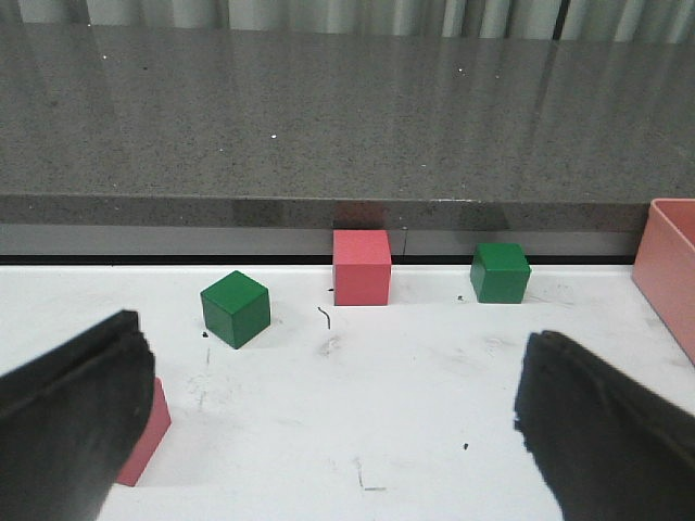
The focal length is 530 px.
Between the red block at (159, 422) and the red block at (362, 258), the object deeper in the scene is the red block at (362, 258).
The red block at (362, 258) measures 2.3 inches across.
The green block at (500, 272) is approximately 2.6 inches in width.
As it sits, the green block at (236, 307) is 1.9 inches tall.
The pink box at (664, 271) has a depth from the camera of 22.3 inches.
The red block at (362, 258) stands 2.4 inches high.
